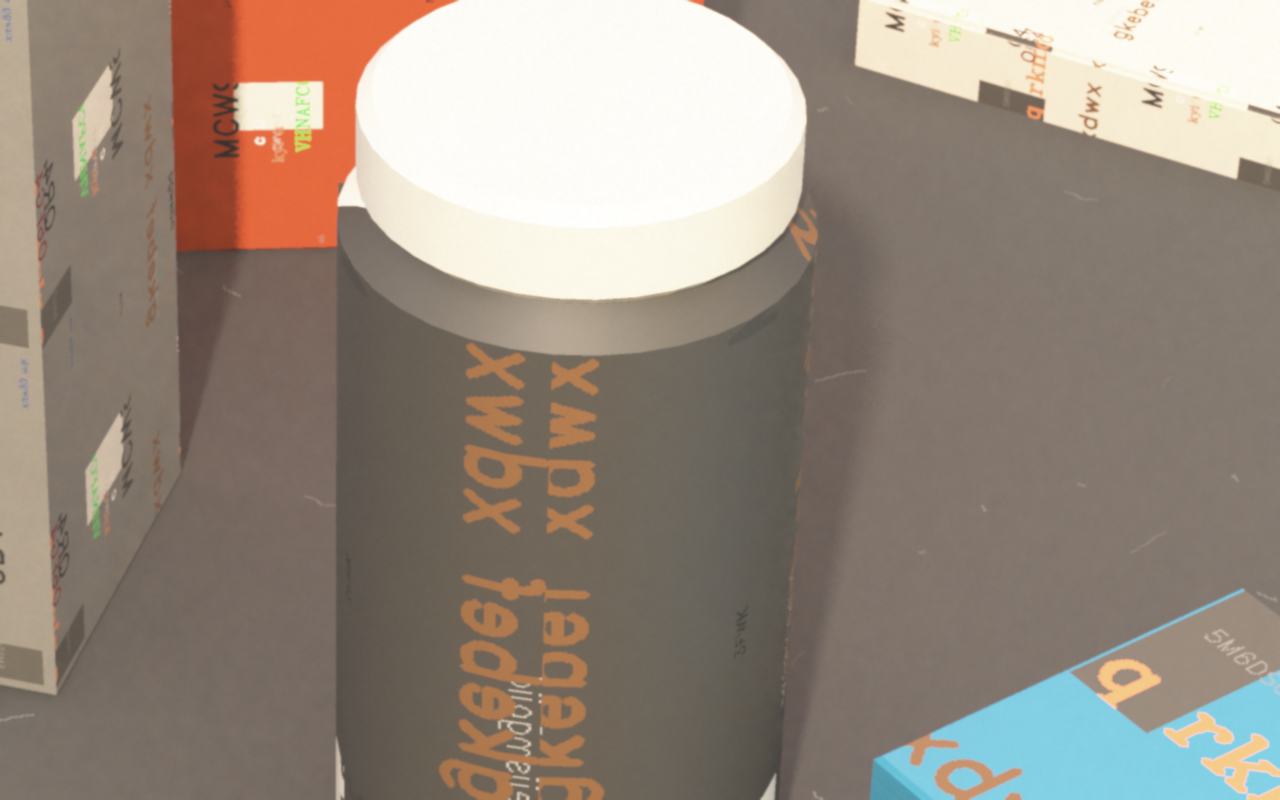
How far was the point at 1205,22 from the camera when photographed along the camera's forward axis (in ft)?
2.907

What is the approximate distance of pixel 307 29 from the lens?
2.676ft

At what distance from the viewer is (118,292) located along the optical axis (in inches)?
28.91

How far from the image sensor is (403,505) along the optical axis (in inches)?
25.38

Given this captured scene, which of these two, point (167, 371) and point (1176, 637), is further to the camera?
point (167, 371)

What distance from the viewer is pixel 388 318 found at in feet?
2.067

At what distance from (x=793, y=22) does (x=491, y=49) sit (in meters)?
0.274

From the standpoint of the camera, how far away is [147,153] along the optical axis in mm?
737

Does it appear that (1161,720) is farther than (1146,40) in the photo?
No

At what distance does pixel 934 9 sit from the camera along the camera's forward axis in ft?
2.908

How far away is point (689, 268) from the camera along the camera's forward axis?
0.620 metres

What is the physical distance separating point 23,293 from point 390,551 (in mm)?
80

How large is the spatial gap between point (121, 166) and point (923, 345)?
16.4cm

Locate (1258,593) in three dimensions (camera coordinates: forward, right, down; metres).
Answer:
(0.772, 0.099, 0.031)

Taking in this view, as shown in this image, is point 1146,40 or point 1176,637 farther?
point 1146,40

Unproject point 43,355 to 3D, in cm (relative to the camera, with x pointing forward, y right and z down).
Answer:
(70.2, -8.7, -0.6)

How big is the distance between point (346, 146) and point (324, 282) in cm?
2.4
